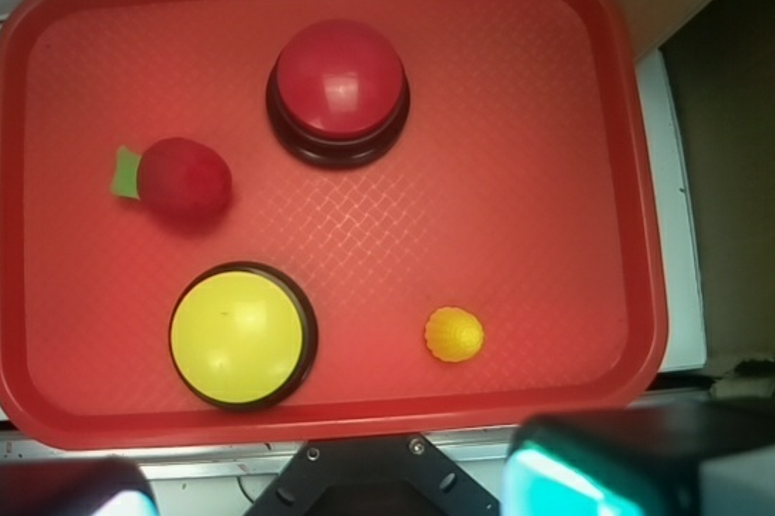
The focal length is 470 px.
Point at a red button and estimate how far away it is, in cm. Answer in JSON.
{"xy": [336, 86], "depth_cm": 24.8}
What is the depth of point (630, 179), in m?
0.282
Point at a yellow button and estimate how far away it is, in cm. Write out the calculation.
Location: (239, 337)
Endpoints: (169, 336), (302, 336)
Size in pixels = 302 - 169 = 133 px
Actual size ≈ 7.0 cm
Depth = focal length * actual size / size in pixels = 470 * 7.0 / 133 = 24.7 cm
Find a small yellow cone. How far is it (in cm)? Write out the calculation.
Location: (452, 334)
Endpoints: (454, 307), (454, 363)
Size in pixels = 363 - 307 = 56 px
Actual size ≈ 3.0 cm
Depth = focal length * actual size / size in pixels = 470 * 3.0 / 56 = 25.2 cm
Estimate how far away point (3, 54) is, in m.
0.269
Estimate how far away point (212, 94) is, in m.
0.283
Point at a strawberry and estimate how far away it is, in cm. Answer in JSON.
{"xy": [184, 179], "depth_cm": 23.1}
